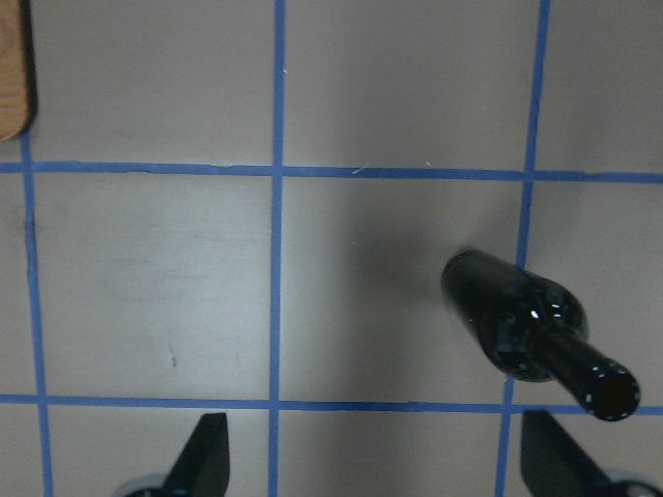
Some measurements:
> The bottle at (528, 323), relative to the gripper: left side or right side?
Right
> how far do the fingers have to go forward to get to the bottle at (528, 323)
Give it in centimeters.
Around 14.5 centimeters
